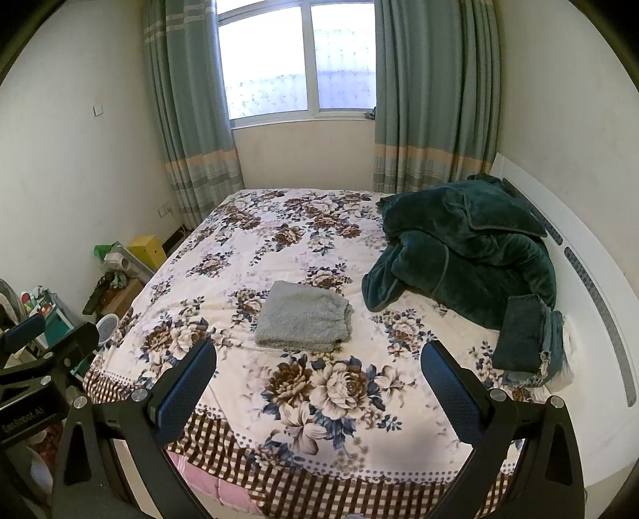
From the camera, how far is the spot at [160, 335]?
A: 6.72 meters B: 3.29 meters C: 0.79 meters D: 1.61 meters
-> C
Between the spot at [174, 160] and the spot at [300, 226], how far is it?
A: 0.82 meters B: 1.46 meters C: 0.46 meters
-> B
Estimate how far from the lens the spot at [241, 147] is.
A: 1.05 meters B: 0.64 meters C: 0.39 meters D: 1.73 meters
-> D
